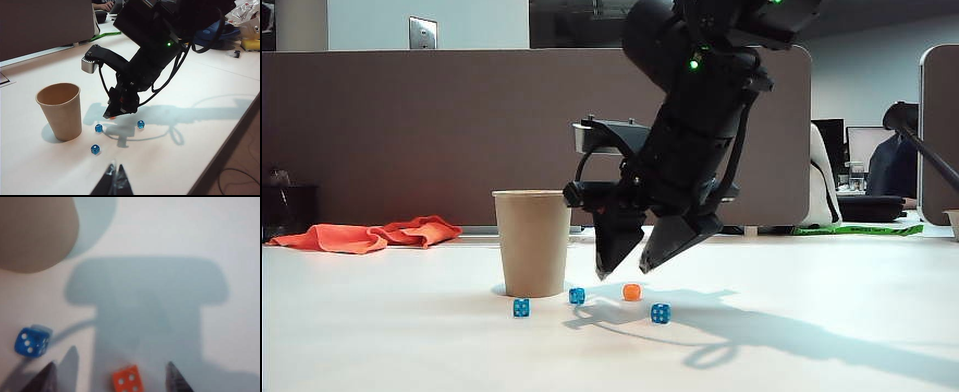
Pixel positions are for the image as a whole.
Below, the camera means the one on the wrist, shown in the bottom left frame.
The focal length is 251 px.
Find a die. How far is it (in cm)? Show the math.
Location: (127, 382)
Edges: (113, 388), (140, 379)
Apparent size = √((140 − 113)² + (388 − 379)²) = 28 px
Actual size ≈ 1.3 cm
Depth = focal length × actual size / apparent size = 251 × 1.3 / 28 = 11.7 cm
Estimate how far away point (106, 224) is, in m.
0.14
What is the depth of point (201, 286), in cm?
13.7
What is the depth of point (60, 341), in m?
0.13
